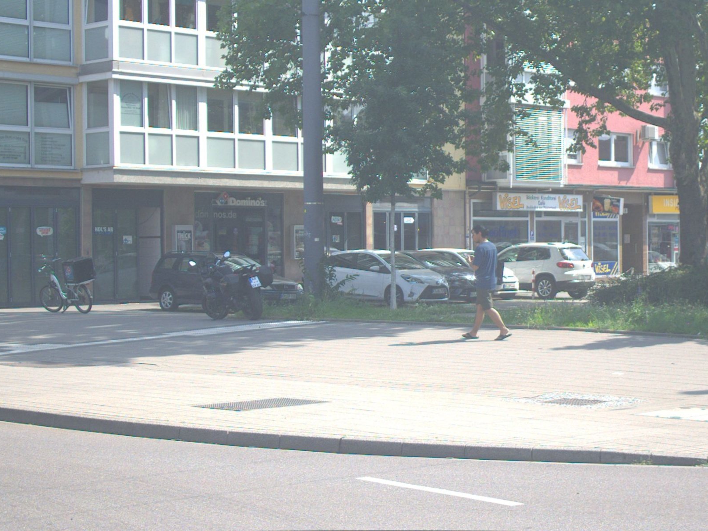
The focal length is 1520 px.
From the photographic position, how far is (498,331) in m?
22.7

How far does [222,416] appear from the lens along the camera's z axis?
12959 mm

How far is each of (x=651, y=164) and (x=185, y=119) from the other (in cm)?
2424

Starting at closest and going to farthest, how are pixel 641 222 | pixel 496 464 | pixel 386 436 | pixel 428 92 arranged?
pixel 496 464, pixel 386 436, pixel 428 92, pixel 641 222

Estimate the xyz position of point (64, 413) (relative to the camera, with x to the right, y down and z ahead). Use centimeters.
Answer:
(-255, 129, 1338)

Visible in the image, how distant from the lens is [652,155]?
58.4 meters

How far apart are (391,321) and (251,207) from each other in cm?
2068

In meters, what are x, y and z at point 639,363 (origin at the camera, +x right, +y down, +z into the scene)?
(3.44, 1.17, 18.24)

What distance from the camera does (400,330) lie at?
2323 cm

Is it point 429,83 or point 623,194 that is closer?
point 429,83

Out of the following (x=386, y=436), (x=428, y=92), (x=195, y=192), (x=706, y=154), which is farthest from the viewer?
(x=195, y=192)

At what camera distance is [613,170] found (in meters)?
56.6

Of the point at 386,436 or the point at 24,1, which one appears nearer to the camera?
the point at 386,436

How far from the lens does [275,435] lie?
39.3 feet

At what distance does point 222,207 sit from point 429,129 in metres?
15.1

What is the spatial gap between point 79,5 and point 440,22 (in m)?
11.9

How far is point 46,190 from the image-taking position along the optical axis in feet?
127

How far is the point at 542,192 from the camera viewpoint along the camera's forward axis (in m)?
53.0

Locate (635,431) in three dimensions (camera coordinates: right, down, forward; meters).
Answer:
(2.28, 1.34, 12.25)

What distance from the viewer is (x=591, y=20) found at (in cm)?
3703

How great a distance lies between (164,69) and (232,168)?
136 inches

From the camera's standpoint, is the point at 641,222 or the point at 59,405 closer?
the point at 59,405

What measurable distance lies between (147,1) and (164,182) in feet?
16.3
